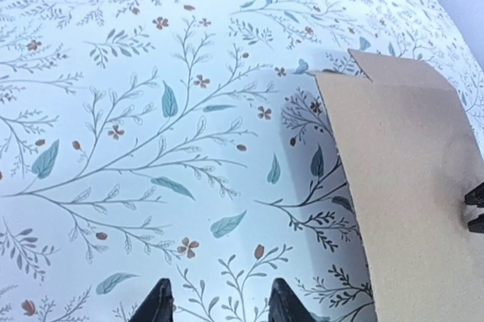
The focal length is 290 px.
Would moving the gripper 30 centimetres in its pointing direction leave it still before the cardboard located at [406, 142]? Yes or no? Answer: no
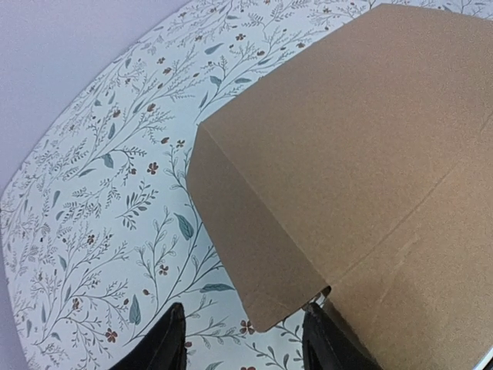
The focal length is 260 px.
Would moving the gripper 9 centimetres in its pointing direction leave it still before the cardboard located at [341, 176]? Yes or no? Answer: no
